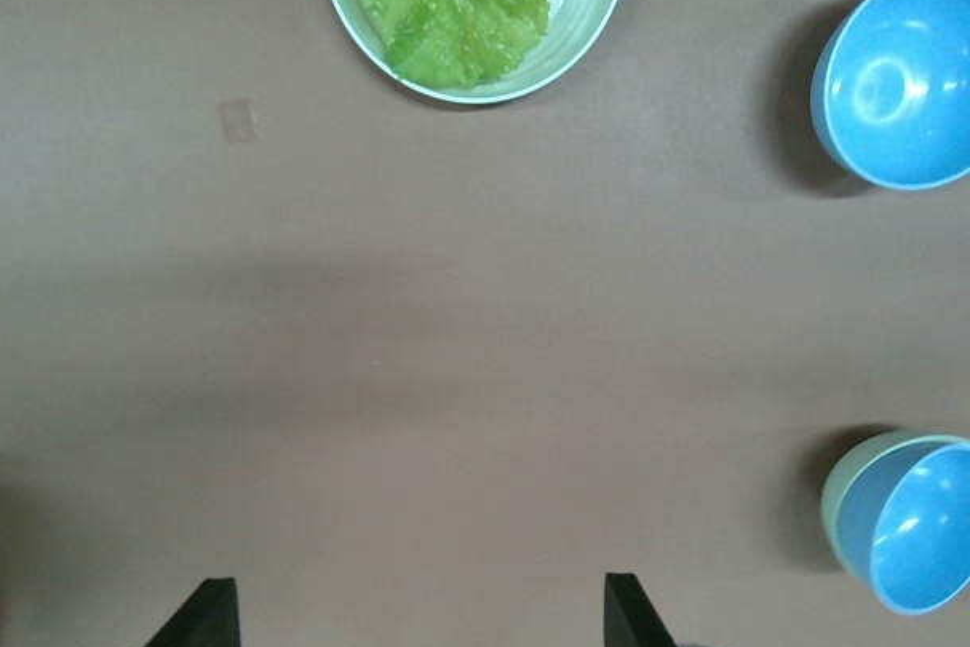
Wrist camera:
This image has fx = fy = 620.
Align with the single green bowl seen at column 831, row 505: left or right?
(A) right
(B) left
A
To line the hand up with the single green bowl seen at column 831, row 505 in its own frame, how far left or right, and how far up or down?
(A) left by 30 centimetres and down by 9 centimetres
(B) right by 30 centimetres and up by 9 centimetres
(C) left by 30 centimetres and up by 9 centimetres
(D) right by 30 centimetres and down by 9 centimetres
D
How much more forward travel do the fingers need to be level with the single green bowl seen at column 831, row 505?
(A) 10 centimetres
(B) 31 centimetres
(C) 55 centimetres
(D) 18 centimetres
B
